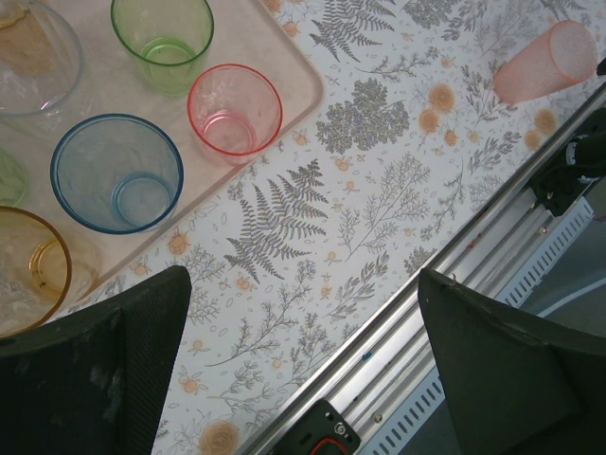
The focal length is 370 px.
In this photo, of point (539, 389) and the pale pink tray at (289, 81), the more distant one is the pale pink tray at (289, 81).
